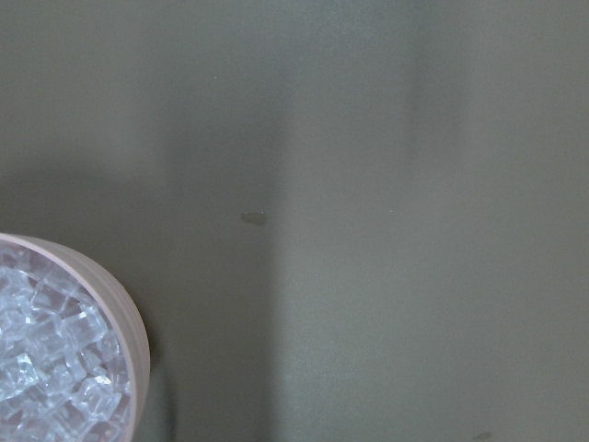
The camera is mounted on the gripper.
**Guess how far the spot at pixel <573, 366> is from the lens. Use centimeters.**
The depth is 33.5 centimeters.

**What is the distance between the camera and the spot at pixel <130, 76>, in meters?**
Estimated at 0.344 meters.

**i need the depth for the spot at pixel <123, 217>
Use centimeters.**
The spot at pixel <123, 217> sits about 35.3 centimeters away.

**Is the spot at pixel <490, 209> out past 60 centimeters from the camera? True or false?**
False

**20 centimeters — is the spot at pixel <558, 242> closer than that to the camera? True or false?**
False

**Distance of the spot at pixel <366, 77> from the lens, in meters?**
0.331 meters from the camera.

